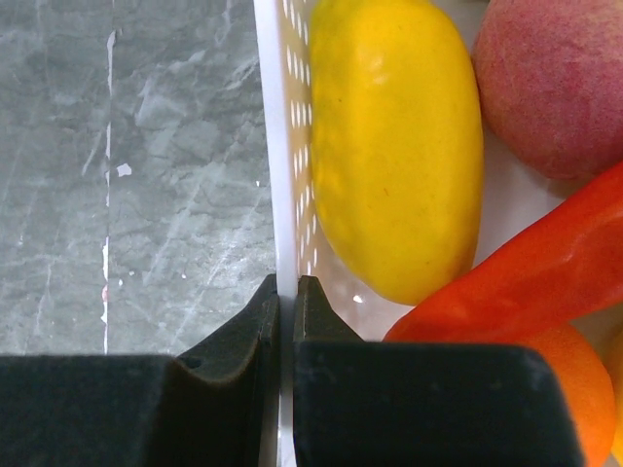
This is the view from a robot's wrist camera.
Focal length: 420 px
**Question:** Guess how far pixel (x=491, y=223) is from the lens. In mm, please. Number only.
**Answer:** 183

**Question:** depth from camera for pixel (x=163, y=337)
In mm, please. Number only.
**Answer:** 231

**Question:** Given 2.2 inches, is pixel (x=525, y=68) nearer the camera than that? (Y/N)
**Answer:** N

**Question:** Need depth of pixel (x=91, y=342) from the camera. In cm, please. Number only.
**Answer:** 23.8

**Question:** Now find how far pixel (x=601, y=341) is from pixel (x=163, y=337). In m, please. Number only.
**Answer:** 0.209

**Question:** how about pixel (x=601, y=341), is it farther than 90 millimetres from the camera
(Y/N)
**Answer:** Y

